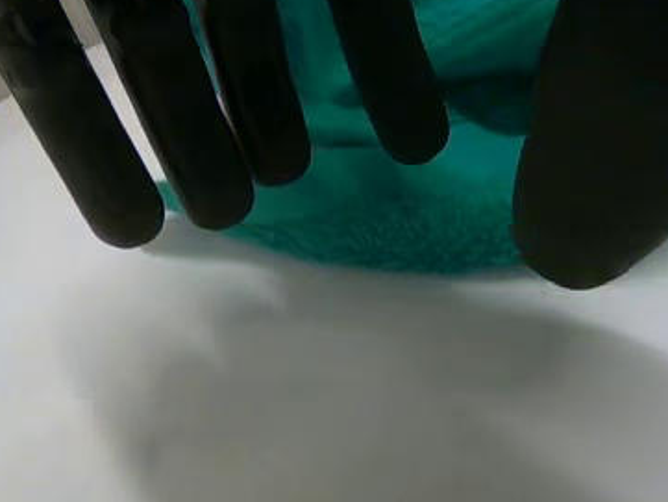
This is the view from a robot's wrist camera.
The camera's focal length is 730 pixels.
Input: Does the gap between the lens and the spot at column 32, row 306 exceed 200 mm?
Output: yes
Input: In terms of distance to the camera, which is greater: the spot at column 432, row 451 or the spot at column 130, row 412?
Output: the spot at column 130, row 412
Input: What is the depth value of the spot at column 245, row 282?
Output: about 323 mm
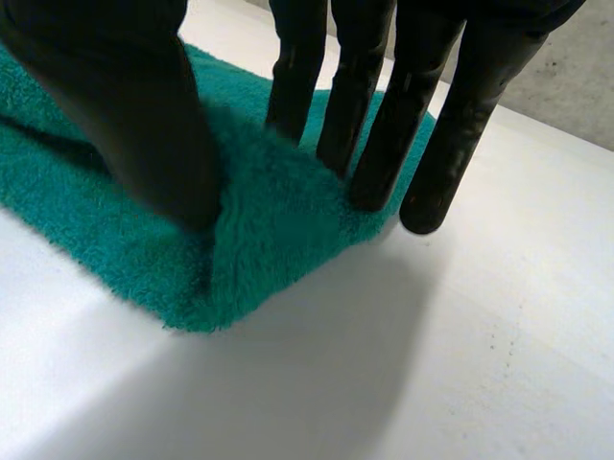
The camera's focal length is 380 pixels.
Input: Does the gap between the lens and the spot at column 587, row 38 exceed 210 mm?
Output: yes
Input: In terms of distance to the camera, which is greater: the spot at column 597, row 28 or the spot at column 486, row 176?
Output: the spot at column 597, row 28
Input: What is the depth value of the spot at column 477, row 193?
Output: about 394 mm
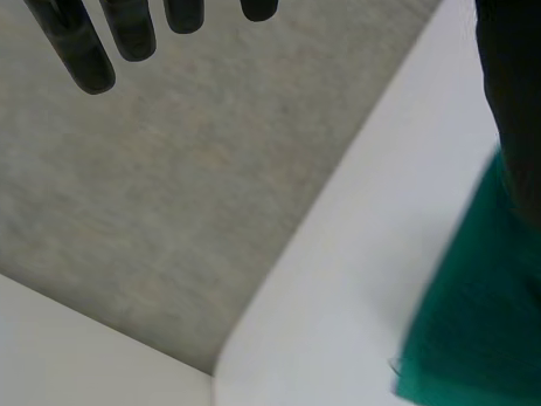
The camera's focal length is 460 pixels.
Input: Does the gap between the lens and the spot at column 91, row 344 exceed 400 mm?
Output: yes
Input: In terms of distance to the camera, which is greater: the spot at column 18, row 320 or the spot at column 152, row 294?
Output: the spot at column 152, row 294
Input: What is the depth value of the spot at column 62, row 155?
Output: about 557 mm
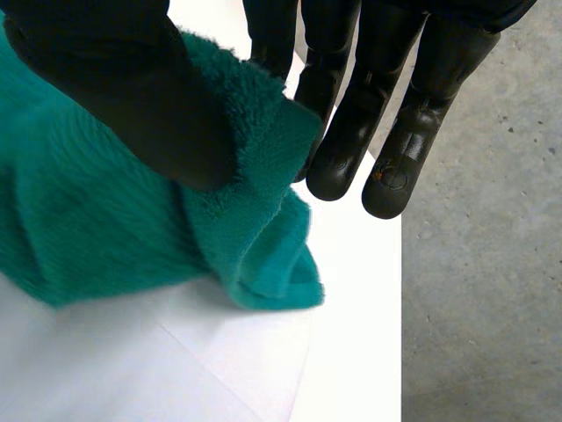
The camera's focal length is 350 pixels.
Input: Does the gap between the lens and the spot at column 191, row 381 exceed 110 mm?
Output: yes
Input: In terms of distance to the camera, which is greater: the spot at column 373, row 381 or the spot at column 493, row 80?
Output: the spot at column 493, row 80
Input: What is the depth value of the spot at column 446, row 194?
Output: about 649 mm
